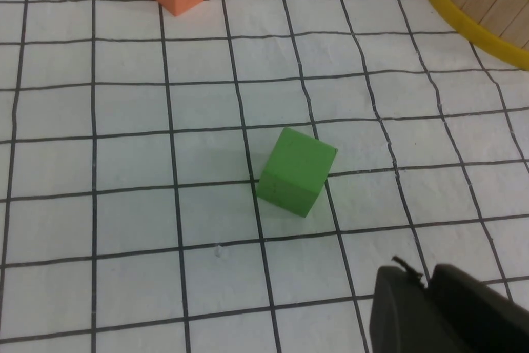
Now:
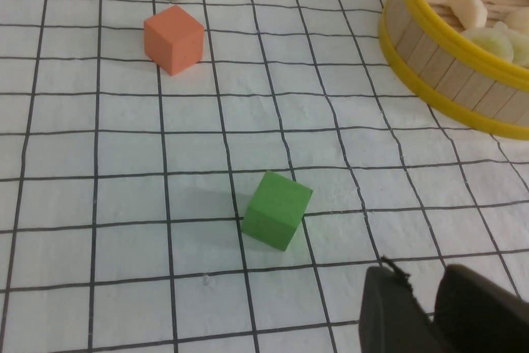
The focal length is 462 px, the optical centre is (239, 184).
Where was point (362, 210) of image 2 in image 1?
[393, 168]
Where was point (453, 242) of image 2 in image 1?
[496, 203]
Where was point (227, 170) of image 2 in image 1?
[241, 125]
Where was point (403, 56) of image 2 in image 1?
out of view
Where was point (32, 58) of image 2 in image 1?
[20, 1]
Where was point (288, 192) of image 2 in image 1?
[309, 152]
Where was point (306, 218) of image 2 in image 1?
[330, 179]
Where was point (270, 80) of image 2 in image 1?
[289, 17]
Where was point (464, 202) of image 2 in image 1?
[510, 156]
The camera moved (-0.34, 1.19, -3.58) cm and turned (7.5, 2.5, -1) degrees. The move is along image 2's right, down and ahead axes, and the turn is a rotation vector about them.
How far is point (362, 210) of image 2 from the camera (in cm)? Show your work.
Same point in image 1: (393, 168)
Lens distortion: small
Corrected for the turn = (393, 168) rotated by (-7.5, -2.5, 1) degrees = (371, 231)
Disparity in y = 231 - 210 = 21 px
Pixels from centre = 231 - 184 = 47 px
Depth = (focal length · move down - pixels from centre · move ahead) / disparity = (462 · 1.19 - 47 · (-3.58)) / 21 = (549.78 - (-168.26)) / 21 = 718.04 / 21 = 34.2 cm
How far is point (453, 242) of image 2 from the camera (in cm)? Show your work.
Same point in image 1: (496, 203)
Lens distortion: small
Corrected for the turn = (496, 203) rotated by (-7.5, -2.5, 1) degrees = (473, 267)
Disparity in y = 267 - 242 = 25 px
Pixels from centre = 267 - 184 = 83 px
Depth = (focal length · move down - pixels from centre · move ahead) / disparity = (462 · 1.19 - 83 · (-3.58)) / 25 = (549.78 - (-297.14)) / 25 = 846.92 / 25 = 33.9 cm
